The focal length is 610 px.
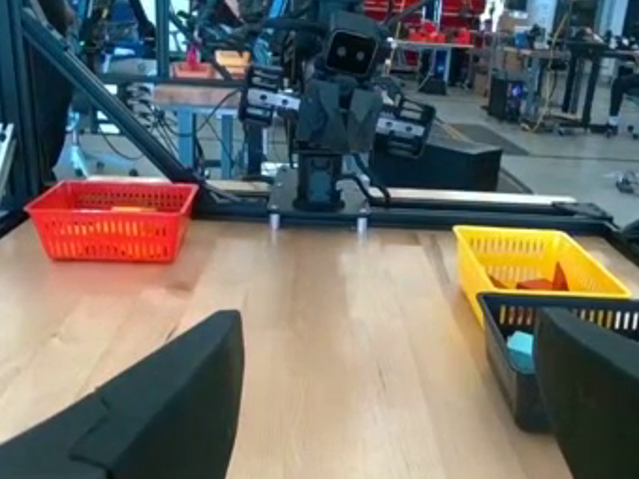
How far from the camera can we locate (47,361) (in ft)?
1.448

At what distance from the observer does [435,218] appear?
2.503ft

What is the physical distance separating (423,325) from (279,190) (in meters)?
0.340

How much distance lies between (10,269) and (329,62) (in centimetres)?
36.5

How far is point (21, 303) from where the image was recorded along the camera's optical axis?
524 millimetres

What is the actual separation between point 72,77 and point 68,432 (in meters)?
0.717

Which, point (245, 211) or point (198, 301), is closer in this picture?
point (198, 301)

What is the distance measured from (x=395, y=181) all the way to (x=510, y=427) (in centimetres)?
246.6

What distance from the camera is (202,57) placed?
7.566ft

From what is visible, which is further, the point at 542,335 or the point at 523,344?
the point at 523,344

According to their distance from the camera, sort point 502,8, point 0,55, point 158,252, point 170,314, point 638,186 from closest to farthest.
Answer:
point 170,314, point 158,252, point 0,55, point 638,186, point 502,8

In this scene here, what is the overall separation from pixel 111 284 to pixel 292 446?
280 millimetres

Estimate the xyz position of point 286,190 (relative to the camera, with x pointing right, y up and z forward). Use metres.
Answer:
(-0.042, 0.064, 0.799)

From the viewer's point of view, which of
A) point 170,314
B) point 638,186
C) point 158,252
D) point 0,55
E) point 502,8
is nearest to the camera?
point 170,314

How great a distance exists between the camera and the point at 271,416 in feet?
1.292

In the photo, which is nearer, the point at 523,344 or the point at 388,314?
the point at 523,344

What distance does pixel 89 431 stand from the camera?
6.5 centimetres

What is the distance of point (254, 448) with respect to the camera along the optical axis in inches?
14.32

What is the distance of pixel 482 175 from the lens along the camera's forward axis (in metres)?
2.722

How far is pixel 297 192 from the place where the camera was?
0.771 m

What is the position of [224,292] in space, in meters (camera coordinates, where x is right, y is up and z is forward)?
(-0.087, -0.048, 0.563)

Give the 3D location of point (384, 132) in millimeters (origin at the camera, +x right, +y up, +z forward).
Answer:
(67, 109, 615)

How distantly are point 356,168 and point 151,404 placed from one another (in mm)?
795
